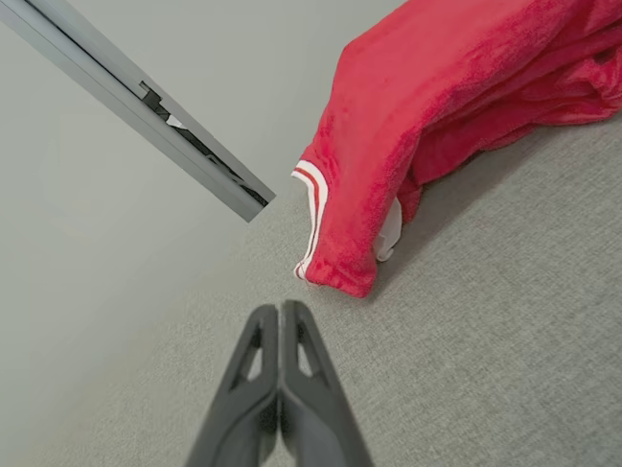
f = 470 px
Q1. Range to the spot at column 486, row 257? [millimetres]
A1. Its depth is about 233 mm.

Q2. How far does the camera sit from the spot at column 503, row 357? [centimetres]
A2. I'd estimate 19 cm.

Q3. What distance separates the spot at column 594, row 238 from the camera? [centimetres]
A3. 20 cm.

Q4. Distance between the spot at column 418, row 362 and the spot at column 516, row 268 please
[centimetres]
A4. I'd say 6 cm.

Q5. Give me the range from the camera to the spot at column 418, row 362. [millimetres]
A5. 218 mm.

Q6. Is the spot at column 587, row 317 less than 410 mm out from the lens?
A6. yep

